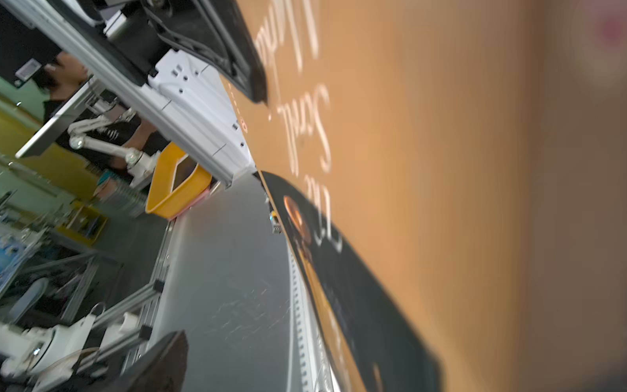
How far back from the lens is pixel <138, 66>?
33.8 cm.
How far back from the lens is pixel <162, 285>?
68.8 cm.
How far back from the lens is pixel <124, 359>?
62.1 cm.
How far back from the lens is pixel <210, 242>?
67.5 cm.
